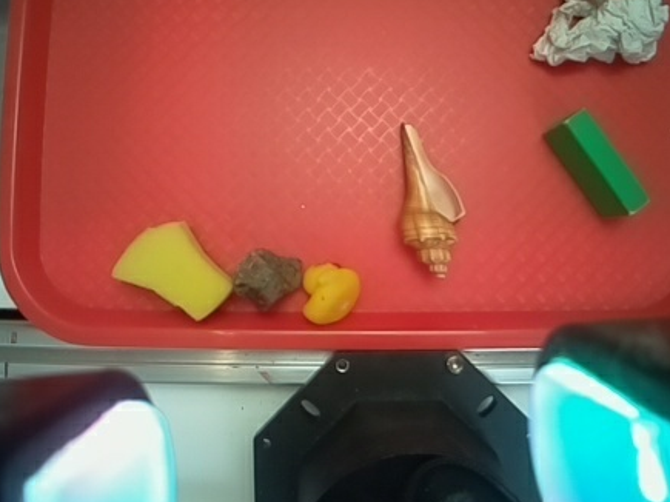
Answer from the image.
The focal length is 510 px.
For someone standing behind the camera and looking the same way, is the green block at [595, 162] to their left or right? Right
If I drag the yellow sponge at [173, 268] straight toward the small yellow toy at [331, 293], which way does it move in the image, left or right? Right
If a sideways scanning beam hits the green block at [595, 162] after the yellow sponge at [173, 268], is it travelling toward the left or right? Right
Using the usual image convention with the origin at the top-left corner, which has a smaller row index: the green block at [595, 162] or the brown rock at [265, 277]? The green block
